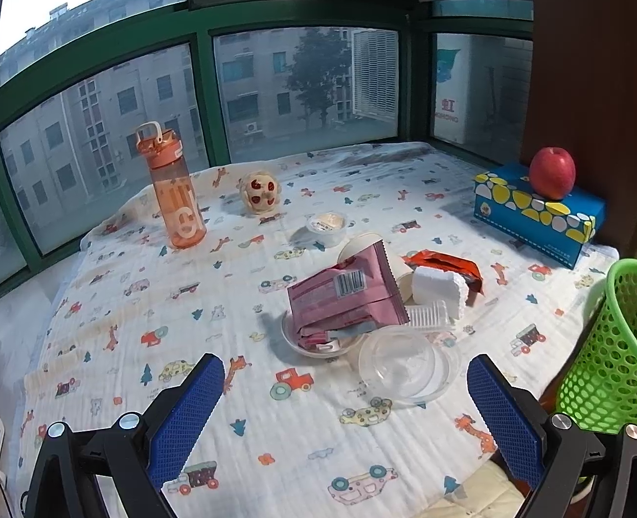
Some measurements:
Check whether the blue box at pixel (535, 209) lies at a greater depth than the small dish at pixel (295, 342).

yes

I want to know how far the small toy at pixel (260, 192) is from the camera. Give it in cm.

about 56.0 cm

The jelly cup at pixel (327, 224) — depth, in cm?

about 47.8 cm

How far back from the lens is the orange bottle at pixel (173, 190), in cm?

about 46.8 cm

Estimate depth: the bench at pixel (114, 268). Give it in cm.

about 50.1 cm

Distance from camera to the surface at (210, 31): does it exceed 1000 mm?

no

